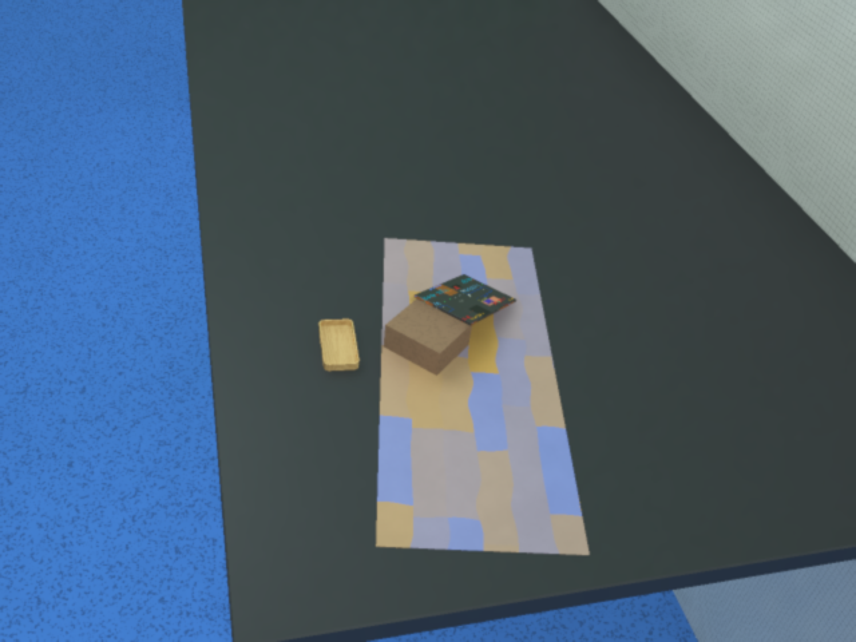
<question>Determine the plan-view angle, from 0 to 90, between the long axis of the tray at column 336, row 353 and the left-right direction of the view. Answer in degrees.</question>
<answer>80°</answer>
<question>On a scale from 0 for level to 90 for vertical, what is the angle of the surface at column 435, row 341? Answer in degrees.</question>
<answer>1°</answer>
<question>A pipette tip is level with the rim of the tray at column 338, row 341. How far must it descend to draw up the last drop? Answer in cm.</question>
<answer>0.8 cm</answer>
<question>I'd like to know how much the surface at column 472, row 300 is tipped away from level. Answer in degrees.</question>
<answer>17°</answer>
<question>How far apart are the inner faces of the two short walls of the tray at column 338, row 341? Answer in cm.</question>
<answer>7.8 cm</answer>
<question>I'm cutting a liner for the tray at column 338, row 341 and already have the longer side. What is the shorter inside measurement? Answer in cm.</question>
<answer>3.8 cm</answer>
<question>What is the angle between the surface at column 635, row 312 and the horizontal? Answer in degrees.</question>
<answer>0°</answer>
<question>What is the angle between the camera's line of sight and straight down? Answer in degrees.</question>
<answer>50°</answer>
